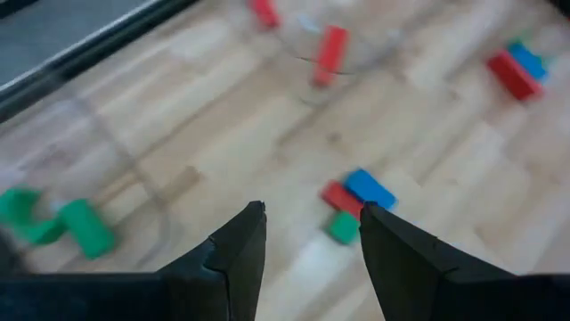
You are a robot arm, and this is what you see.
(1) Ranking the surface at (113,158) and the surface at (408,259) by distance from the camera, which comes out farther?
Solution: The surface at (113,158)
(2) how far between the surface at (113,158) and the surface at (528,192)
Solution: 22.0 inches
(3) What's the 3D distance the surface at (428,202) to the surface at (165,40)?
Solution: 16.5 inches
(4) I want to know how far the surface at (528,192) is from the camera.
Solution: 16.0 inches
(5) Compared with the surface at (57,247), is the surface at (428,202) closer to the camera? (Y/N)
Solution: N
(6) distance camera the surface at (386,178)
Solution: 15.1 inches
(7) More than 30 inches between the camera and the surface at (165,40)? (Y/N)
Solution: N
